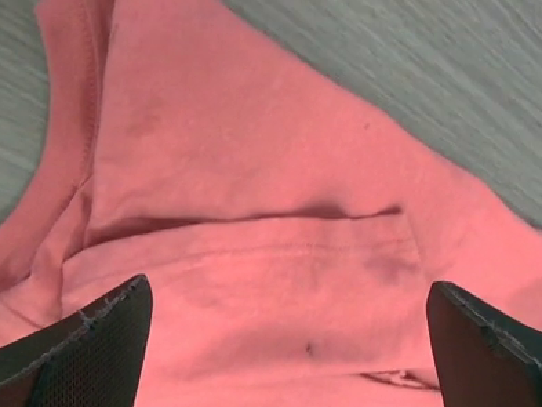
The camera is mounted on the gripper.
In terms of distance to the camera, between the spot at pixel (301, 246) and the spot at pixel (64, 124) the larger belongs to the spot at pixel (301, 246).
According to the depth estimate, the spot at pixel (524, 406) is 8.3 cm from the camera.
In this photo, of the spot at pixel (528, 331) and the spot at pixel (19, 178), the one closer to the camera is the spot at pixel (528, 331).
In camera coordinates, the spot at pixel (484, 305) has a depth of 11.7 cm.
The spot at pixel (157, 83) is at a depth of 23.9 cm.
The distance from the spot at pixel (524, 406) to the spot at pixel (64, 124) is 20.5 cm.
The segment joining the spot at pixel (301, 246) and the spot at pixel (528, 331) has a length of 18.2 cm.
